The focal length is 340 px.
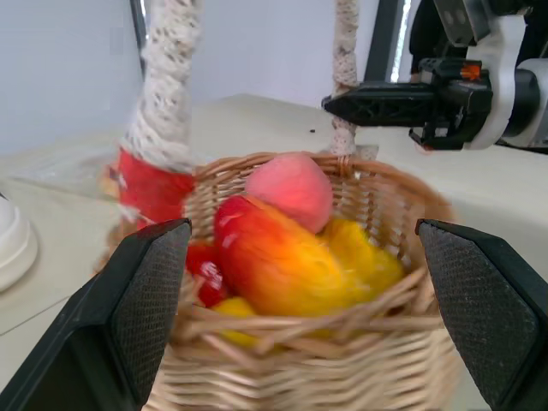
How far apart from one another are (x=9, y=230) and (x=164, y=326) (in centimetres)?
31.0

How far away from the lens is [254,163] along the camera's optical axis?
29.2 centimetres

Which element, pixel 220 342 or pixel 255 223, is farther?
pixel 255 223

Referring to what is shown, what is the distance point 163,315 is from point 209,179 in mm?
219

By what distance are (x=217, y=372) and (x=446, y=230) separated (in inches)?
3.69

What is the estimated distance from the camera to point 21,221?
1.046 ft

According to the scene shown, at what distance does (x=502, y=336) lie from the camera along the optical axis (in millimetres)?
66

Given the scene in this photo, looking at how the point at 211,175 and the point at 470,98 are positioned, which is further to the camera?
the point at 211,175

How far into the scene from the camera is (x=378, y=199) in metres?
0.26

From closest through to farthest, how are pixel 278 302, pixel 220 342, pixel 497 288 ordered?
pixel 497 288, pixel 220 342, pixel 278 302

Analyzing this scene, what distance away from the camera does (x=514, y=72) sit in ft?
0.67

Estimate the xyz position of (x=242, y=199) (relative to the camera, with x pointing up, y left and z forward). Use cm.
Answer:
(0.5, 2.0, 21.7)

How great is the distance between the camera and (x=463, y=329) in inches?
3.13

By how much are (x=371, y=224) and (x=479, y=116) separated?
106 millimetres

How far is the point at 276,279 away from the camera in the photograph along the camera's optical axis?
17.4 centimetres

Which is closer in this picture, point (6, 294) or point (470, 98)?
point (470, 98)

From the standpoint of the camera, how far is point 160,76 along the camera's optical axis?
0.416ft

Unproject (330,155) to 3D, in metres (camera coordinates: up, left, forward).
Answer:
(0.041, -0.044, 0.269)

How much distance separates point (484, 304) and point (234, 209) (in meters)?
0.15

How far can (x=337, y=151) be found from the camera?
265 mm

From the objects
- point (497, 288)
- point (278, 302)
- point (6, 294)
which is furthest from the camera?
point (6, 294)

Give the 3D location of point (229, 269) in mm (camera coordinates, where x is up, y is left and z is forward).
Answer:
(-36, 26, 194)
